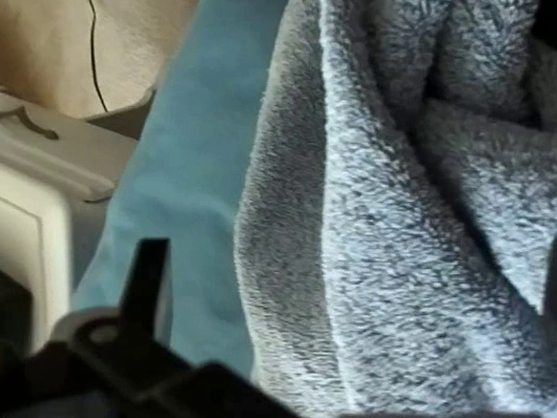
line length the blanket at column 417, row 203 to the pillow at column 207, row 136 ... 23.0 cm
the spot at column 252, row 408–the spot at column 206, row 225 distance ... 31.3 cm
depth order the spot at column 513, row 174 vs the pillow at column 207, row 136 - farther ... the pillow at column 207, row 136
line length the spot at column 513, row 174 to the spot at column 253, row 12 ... 25.5 cm
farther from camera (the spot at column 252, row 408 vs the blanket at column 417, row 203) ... the blanket at column 417, row 203
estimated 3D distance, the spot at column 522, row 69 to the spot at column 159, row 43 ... 117.3 cm
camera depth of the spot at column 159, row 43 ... 129.8 cm
